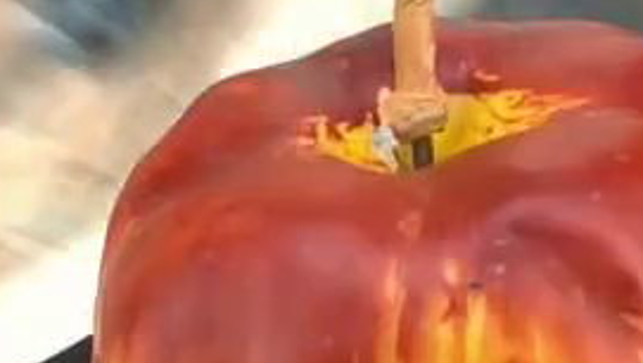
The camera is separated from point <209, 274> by 0.067 meters.
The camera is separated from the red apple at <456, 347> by 0.058 meters.
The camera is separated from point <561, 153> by 0.069 meters.
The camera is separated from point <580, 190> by 0.064 meters.
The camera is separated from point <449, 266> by 0.061 meters.
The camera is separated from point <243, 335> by 0.063 meters.
